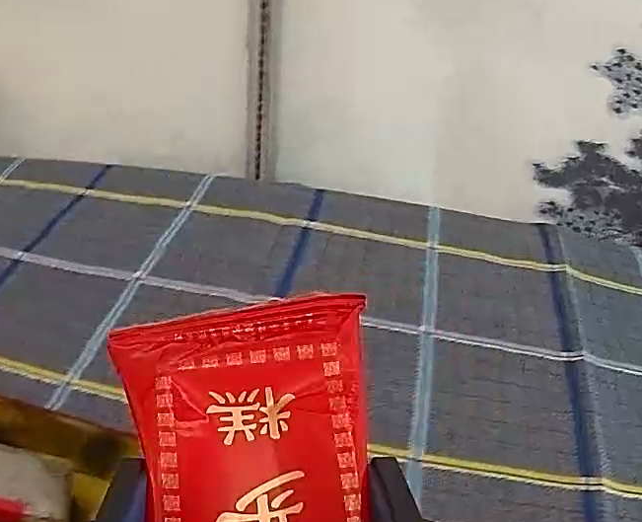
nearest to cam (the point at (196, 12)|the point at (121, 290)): the point at (121, 290)
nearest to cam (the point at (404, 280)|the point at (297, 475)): the point at (297, 475)
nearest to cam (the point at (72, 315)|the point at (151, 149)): the point at (72, 315)
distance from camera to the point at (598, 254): 20.5 in
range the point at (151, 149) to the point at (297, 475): 26.8 in
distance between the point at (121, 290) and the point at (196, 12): 14.5 in
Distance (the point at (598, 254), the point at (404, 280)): 8.1 in
